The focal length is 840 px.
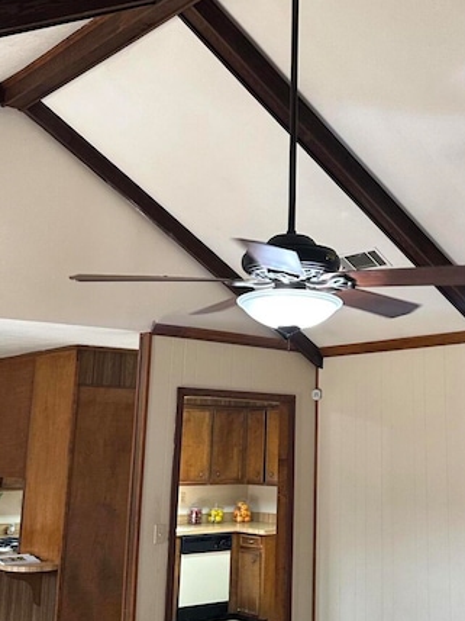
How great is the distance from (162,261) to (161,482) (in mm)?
1437

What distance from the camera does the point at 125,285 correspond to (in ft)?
17.7

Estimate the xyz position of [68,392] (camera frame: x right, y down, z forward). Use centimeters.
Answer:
(-119, 59, 635)

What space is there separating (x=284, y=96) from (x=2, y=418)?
4441 mm

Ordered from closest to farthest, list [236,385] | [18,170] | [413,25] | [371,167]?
[413,25] < [371,167] < [18,170] < [236,385]

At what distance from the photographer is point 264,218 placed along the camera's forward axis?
4.84 m

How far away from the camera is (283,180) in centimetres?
448

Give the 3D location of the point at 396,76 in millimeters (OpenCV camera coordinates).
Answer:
(704, -1010, 3517)

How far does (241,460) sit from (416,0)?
246 inches

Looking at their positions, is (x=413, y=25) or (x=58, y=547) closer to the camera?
(x=413, y=25)

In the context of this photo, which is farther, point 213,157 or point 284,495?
point 284,495

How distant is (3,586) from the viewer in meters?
6.83

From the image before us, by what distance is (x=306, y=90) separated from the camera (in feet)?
12.8

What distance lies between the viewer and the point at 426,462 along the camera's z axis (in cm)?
554

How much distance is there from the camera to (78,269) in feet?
17.4

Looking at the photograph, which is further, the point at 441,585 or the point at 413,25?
the point at 441,585

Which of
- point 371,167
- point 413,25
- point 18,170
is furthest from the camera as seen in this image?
point 18,170

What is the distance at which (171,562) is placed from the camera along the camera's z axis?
559 centimetres

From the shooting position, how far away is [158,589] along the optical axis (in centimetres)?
553

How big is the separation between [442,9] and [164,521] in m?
3.74

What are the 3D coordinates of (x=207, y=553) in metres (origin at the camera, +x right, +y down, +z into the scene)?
(-0.23, 2.38, 8.46)

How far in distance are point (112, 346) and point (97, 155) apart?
1787 millimetres

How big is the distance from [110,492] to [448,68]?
4146 millimetres
